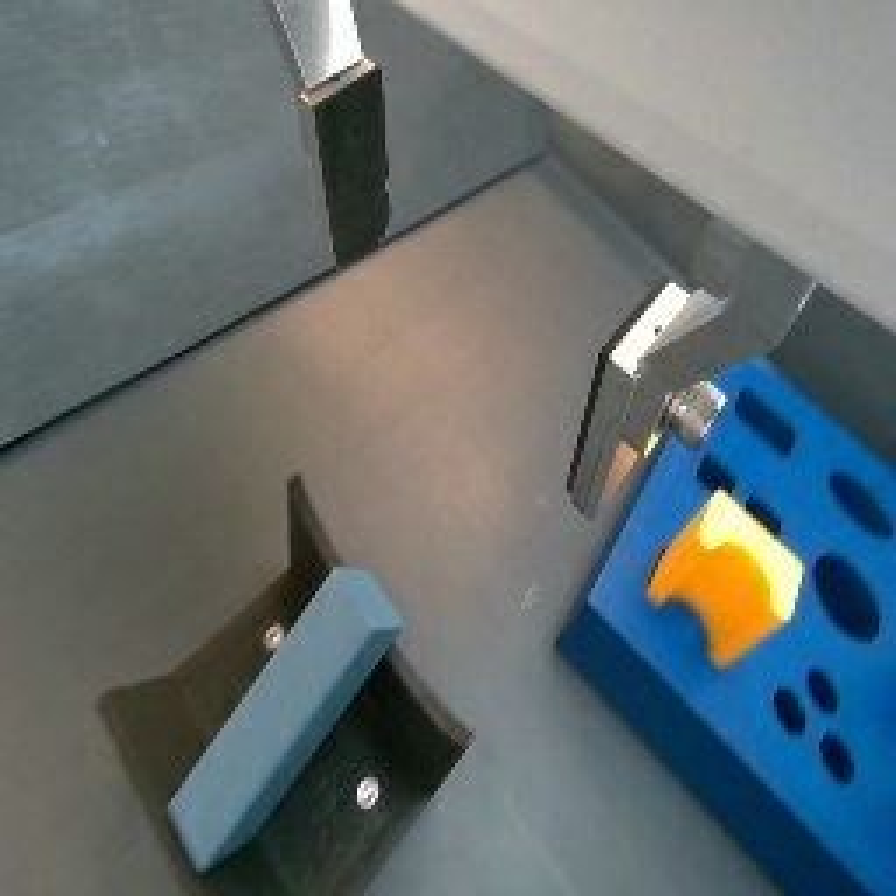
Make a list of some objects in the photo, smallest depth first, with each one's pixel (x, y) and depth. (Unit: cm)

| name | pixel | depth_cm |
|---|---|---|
| blue-gray rectangular block | [344, 631] | 21.0 |
| yellow block | [740, 579] | 26.9 |
| blue board with holes | [792, 747] | 27.4 |
| black plastic holder | [393, 747] | 27.7 |

